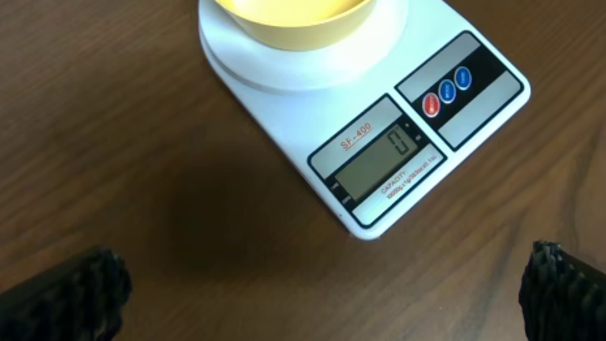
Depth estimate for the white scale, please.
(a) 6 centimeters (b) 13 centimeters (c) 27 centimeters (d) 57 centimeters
(c)
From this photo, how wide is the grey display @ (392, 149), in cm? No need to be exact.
2 centimeters.
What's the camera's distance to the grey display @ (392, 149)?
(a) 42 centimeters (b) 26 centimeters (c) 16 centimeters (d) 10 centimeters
(b)
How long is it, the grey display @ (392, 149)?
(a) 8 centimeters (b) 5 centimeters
(b)
